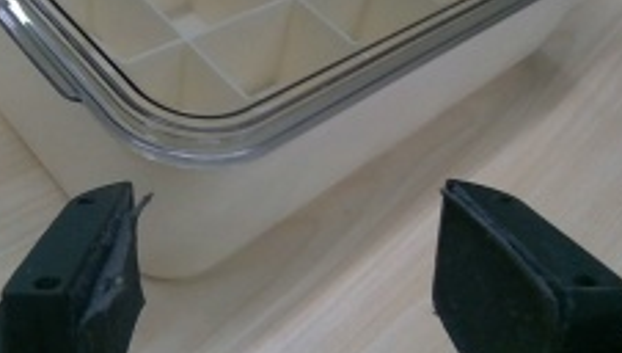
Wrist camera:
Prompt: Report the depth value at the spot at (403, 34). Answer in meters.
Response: ~0.188 meters

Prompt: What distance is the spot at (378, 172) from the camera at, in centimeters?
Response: ~26.9 centimeters

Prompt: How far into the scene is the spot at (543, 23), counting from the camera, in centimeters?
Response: ~30.9 centimeters

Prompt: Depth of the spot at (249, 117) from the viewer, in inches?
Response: ~5.8 inches

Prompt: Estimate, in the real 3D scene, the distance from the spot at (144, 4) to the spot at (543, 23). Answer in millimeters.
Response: ~196 millimeters

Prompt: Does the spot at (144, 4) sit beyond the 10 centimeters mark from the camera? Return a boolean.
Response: true

